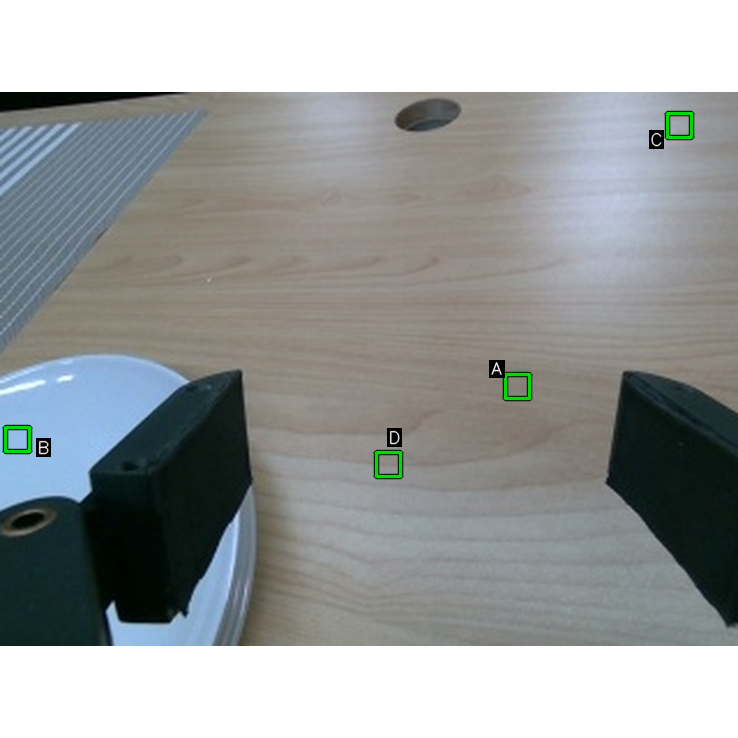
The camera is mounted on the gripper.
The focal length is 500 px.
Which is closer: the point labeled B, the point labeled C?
Should be the point labeled B.
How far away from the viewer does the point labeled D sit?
About 20.5 centimetres from the camera.
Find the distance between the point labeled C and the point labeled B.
Straight line: 40.4 centimetres.
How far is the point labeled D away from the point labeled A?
About 6.5 centimetres apart.
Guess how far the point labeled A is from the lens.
Looks like 21.4 centimetres.
